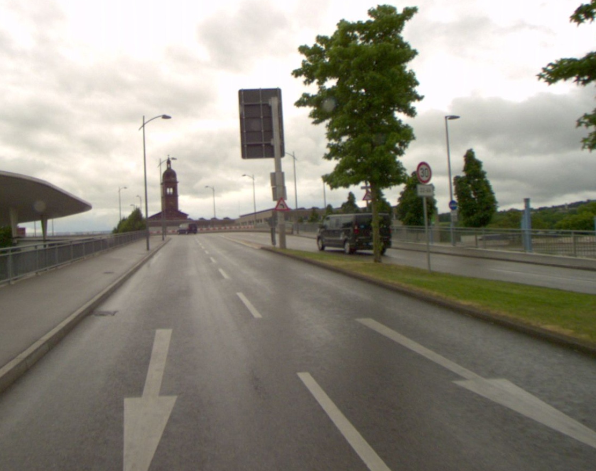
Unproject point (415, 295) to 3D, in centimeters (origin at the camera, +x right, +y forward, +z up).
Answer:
(212, 1030, -118)

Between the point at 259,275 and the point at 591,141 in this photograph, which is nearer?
the point at 591,141

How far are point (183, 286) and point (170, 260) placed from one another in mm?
9960

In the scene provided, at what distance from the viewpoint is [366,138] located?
1503cm

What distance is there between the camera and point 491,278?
52.8ft

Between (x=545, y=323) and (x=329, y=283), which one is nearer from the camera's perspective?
(x=545, y=323)

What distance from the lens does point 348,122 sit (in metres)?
14.9

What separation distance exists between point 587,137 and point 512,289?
608 centimetres

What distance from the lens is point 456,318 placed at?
331 inches

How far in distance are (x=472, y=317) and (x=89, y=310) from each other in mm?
6716

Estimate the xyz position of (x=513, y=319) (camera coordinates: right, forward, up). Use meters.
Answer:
(2.97, 7.98, -1.22)

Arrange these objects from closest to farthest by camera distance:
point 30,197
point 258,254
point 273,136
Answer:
point 258,254, point 273,136, point 30,197

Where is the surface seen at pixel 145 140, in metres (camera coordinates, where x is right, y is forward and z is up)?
(-9.79, 29.54, 5.99)

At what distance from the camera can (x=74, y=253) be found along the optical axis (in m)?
19.5

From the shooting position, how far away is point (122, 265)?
19.1 metres

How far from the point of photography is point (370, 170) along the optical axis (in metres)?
14.8

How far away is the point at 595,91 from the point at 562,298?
17.6ft

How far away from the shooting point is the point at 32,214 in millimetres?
46651

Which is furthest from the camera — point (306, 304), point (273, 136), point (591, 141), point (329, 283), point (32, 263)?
point (273, 136)

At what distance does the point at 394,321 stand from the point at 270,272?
26.2ft

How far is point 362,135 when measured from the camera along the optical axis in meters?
15.4

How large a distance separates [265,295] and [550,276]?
1004 cm

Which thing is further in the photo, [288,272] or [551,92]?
[288,272]
